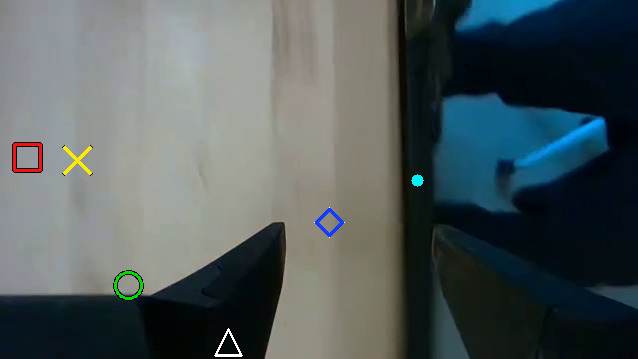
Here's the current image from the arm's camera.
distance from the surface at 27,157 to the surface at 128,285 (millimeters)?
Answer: About 116 millimetres
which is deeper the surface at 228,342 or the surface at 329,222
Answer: The surface at 329,222
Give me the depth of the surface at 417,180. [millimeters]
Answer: About 245 millimetres
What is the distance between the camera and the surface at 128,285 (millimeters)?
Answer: About 228 millimetres
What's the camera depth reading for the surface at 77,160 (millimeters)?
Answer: About 229 millimetres
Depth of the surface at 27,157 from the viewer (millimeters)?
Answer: About 226 millimetres
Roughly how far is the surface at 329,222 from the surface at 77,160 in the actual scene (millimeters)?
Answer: About 187 millimetres
